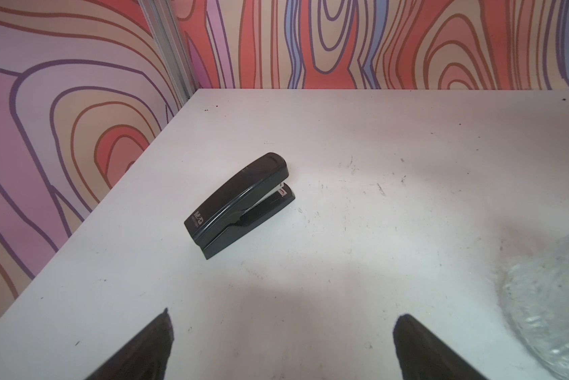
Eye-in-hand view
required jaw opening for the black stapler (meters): 0.047
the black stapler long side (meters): 0.097
